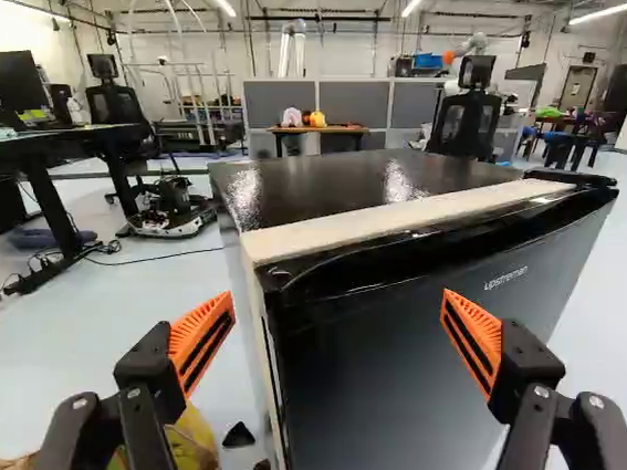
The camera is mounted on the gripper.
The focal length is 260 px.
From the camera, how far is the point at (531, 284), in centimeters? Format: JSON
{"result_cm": 27.4}
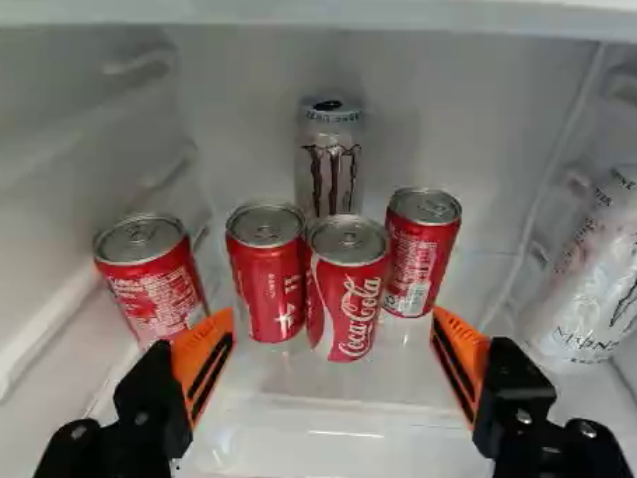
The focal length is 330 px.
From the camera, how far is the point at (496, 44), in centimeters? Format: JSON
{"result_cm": 28.4}
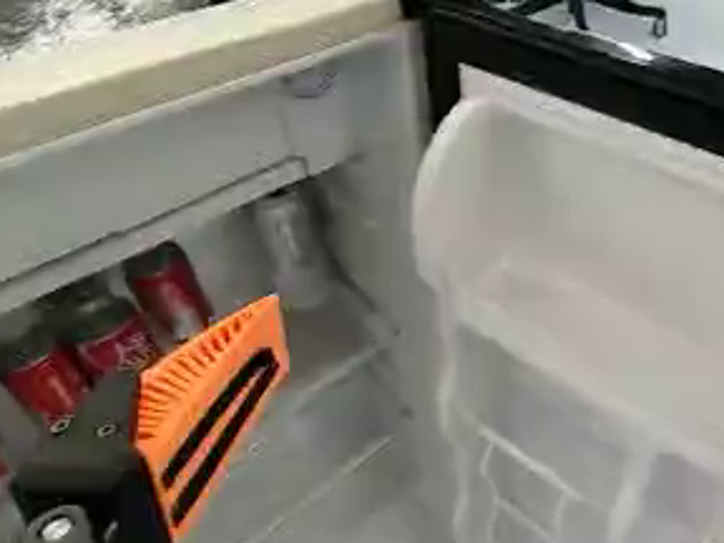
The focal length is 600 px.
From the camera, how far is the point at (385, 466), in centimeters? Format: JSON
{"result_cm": 88.0}
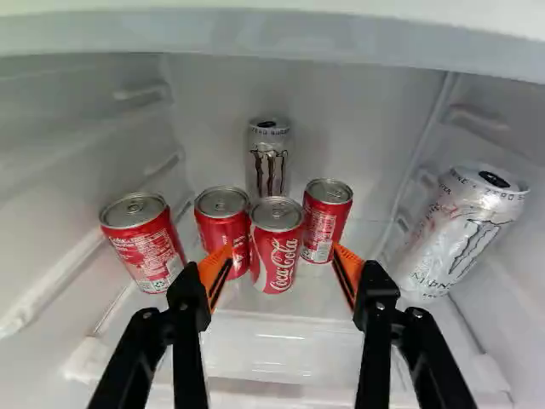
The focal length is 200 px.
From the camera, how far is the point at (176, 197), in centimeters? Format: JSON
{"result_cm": 32.5}
